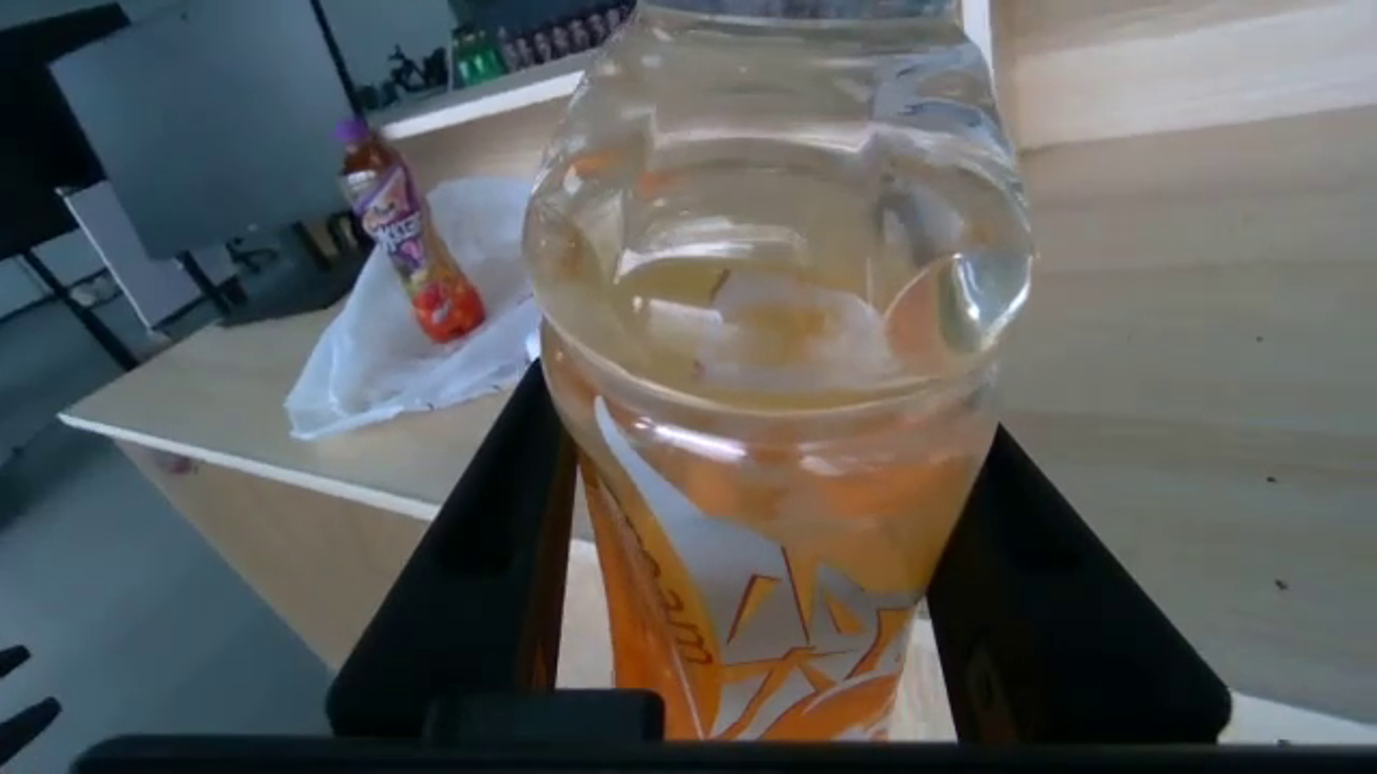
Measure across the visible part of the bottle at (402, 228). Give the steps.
True span ≈ 5.2 cm
Edge pixels: (377, 243), (426, 215)
Span in pixels = √((426 - 377)² + (243 - 215)²) = 56 px
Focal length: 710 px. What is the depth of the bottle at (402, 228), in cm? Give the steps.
Depth = focal length × true span / span in pixels = 710 × 5.2 / 56 = 65.9 cm
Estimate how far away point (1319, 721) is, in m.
0.22
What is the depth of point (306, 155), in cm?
93.6
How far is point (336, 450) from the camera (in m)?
0.60
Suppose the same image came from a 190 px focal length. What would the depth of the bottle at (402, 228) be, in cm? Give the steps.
Depth = focal length × true span / span in pixels = 190 × 5.2 / 56 = 17.6 cm
